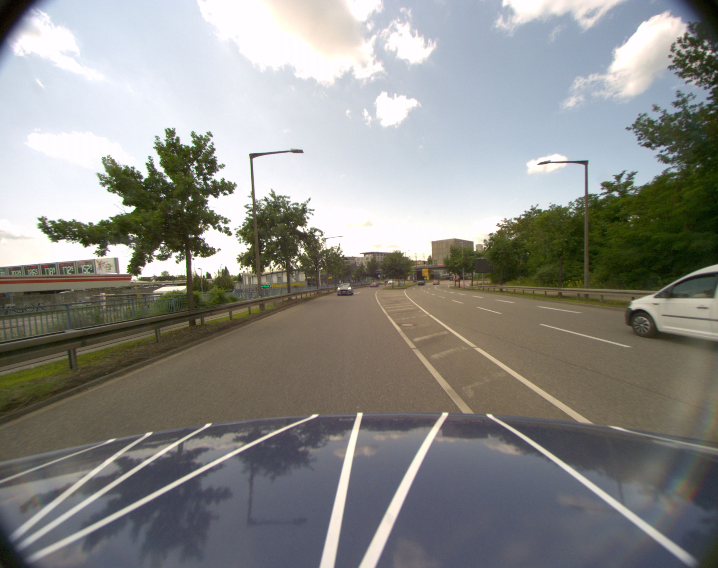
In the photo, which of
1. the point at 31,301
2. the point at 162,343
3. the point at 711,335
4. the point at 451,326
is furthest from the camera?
the point at 31,301

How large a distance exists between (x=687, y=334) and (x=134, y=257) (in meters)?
13.3

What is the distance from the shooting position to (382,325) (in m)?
10.0

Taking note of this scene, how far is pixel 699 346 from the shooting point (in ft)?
16.3

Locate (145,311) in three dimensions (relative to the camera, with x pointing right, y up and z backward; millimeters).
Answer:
(-8979, -1015, -10546)

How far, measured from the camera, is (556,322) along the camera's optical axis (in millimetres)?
9682

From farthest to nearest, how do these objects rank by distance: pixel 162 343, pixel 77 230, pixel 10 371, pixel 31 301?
pixel 31 301 > pixel 162 343 > pixel 77 230 > pixel 10 371

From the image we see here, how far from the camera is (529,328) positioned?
873 cm

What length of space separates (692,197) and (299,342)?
20564 millimetres

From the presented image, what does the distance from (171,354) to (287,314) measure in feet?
26.5

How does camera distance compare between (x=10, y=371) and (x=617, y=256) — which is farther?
(x=617, y=256)

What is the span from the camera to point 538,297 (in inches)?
824

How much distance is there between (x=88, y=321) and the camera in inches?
333

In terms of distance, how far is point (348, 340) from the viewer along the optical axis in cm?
739

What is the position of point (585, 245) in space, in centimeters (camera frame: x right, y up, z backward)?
(1587, 288, -1781)

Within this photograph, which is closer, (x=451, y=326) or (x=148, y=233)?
(x=148, y=233)

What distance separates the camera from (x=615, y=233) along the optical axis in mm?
19827

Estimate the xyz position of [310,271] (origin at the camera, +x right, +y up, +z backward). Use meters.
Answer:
(-6.27, 1.92, -31.97)

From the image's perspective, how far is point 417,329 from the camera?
9161 millimetres

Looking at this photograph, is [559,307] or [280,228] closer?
[559,307]

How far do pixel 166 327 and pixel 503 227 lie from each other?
59525 millimetres

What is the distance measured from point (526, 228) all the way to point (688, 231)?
38314 mm

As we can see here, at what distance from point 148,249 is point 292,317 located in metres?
6.86
